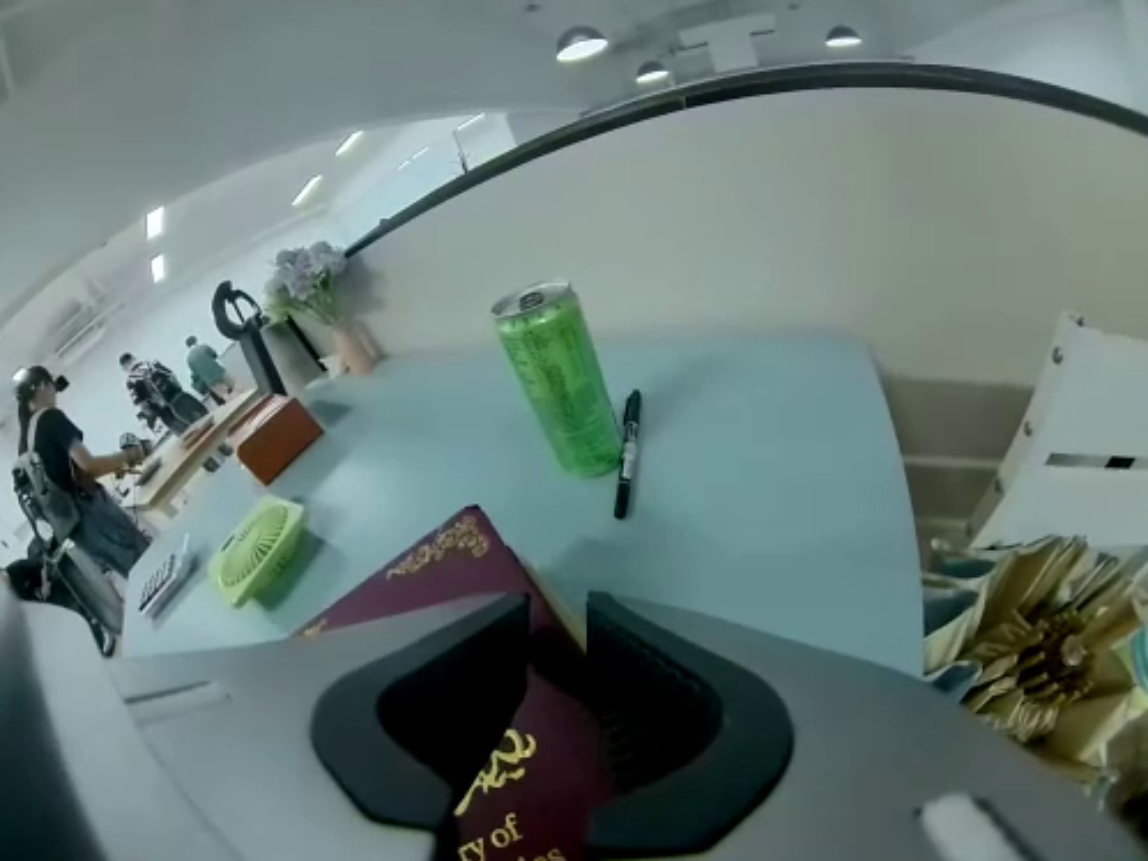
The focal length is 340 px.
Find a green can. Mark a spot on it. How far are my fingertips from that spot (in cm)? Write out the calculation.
Where the fingertips would meet: at (539, 585), depth ~ 10.7 cm
Green can: at (557, 383), depth ~ 22.4 cm
Forward = object depth - fingertip depth = 22.4 - 10.7 = 11.7 cm
Right of the fingertips ~ 0.5 cm
Down from the fingertips ~ -7.9 cm
Distance = sqrt(forward**2 + right**2 + down**2) = sqrt(11.7**2 + 0.5**2 + (-7.9)**2) = 14.1 cm
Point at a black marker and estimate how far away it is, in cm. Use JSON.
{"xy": [626, 456], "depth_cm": 27.3}
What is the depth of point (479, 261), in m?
0.479
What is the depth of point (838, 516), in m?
0.181
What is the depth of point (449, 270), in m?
0.514
